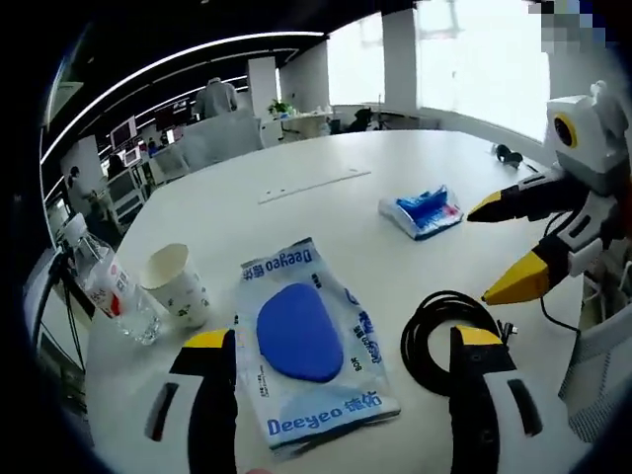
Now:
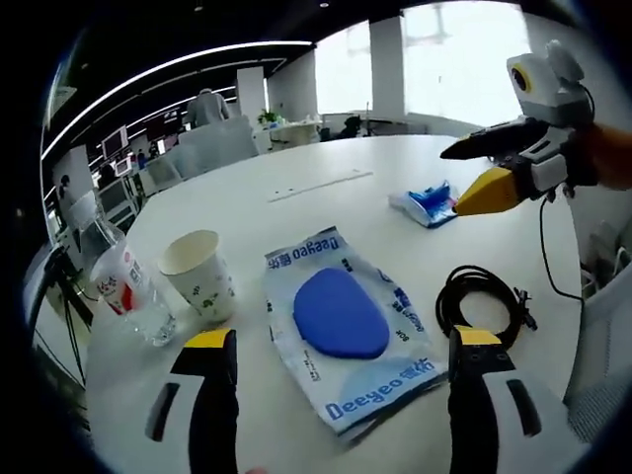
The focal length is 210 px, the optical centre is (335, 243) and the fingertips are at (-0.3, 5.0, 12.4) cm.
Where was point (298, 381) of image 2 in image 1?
[249, 394]
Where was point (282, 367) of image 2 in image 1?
[238, 379]
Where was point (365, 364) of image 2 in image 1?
[314, 387]
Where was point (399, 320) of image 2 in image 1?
[357, 347]
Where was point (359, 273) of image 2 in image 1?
[327, 291]
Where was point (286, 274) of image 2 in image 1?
[258, 286]
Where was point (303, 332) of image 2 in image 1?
[262, 347]
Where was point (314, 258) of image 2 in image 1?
[286, 270]
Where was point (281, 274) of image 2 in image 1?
[253, 285]
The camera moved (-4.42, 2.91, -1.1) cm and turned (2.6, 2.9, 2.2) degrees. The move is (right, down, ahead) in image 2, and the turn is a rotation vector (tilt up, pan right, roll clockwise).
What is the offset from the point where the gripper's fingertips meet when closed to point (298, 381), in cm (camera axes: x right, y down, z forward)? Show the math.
In image 1: (249, 394)
Lens distortion: too large to triangulate
Depth by eye ~ 13.0 cm
Right of the camera ~ -2.7 cm
Down from the camera ~ 10.4 cm
Offset = (right, down, depth) - fingertips = (-2.7, 10.4, 13.0) - (-0.3, 5.0, 12.4) = (-2.4, 5.4, 0.6) cm
Would the fingertips close on that exact spot? no
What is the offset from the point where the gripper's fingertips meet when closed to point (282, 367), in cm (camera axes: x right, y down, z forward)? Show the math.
In image 1: (238, 379)
Lens distortion: too large to triangulate
Depth by eye ~ 15.2 cm
Right of the camera ~ -4.5 cm
Down from the camera ~ 10.7 cm
Offset = (right, down, depth) - fingertips = (-4.5, 10.7, 15.2) - (-0.3, 5.0, 12.4) = (-4.2, 5.7, 2.8) cm
Would the fingertips close on that exact spot? no
